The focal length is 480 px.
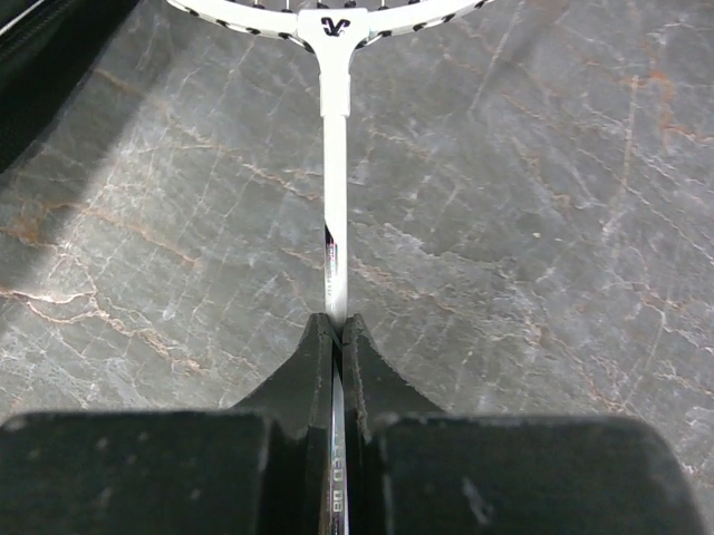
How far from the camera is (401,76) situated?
0.725 ft

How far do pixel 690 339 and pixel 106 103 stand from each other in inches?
12.12

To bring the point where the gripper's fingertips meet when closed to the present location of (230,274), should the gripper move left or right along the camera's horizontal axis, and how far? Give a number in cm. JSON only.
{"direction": "left", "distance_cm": 5.0}

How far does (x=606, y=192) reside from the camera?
0.807 ft

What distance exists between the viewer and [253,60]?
207 millimetres

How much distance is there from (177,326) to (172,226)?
4.3cm

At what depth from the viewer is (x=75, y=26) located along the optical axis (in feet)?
0.620

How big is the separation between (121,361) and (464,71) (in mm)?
202

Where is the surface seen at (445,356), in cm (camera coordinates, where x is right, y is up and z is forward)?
(4.2, -4.2, 23.1)

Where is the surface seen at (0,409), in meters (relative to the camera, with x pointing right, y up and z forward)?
(-0.146, -0.058, 0.192)

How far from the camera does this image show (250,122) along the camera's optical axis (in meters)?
0.208

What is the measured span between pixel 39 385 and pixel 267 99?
0.153 metres

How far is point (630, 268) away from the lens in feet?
0.822

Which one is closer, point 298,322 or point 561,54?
point 298,322

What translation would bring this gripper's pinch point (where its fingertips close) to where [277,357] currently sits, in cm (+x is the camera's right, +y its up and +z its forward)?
(-3.0, -2.3, 6.5)

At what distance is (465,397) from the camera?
0.235 metres

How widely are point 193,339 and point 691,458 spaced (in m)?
0.269

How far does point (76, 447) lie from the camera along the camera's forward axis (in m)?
0.032

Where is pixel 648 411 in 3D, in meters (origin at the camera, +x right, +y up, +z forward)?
(0.154, -0.076, 0.257)

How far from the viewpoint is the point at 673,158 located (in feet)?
0.831

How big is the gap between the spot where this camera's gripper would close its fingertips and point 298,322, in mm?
70

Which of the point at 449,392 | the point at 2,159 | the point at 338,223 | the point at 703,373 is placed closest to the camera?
the point at 338,223

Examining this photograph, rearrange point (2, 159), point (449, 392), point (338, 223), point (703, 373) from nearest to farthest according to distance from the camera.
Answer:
point (338, 223) < point (2, 159) < point (449, 392) < point (703, 373)

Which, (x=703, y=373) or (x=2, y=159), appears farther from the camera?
(x=703, y=373)

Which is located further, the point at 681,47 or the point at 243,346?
the point at 681,47

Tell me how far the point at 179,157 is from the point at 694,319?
27.3cm

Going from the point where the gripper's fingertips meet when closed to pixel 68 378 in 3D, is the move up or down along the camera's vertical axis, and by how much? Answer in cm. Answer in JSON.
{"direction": "down", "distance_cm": 2.9}
